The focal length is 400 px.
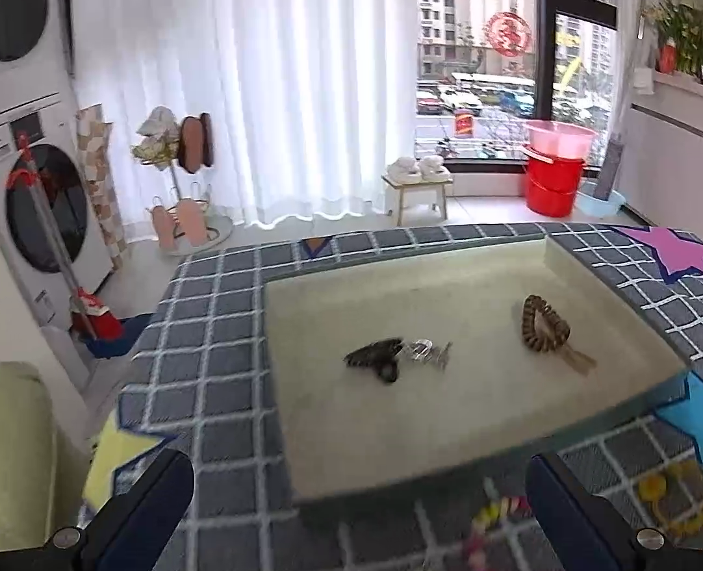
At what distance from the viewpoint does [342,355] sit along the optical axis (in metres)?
0.294

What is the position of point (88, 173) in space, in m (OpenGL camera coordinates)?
(-1.127, 0.524, -1.421)

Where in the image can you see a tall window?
(475,17)

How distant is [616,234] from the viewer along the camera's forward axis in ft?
1.491

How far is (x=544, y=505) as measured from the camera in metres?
0.082

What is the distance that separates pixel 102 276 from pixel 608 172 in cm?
255.7

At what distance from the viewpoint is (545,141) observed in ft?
5.471

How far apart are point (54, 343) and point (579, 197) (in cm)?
235.1

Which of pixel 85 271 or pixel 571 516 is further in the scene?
pixel 85 271

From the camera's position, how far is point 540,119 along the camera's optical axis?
1853 mm

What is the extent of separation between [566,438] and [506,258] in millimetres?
215

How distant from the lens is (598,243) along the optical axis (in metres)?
0.436

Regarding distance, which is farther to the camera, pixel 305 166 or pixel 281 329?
pixel 305 166

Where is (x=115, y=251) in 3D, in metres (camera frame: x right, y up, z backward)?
(-1.107, 0.193, -1.654)

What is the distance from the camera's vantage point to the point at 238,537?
17.9 centimetres

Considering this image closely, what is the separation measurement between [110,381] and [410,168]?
1445 millimetres

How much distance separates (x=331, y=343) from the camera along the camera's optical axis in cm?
30.7

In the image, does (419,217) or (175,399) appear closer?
(175,399)
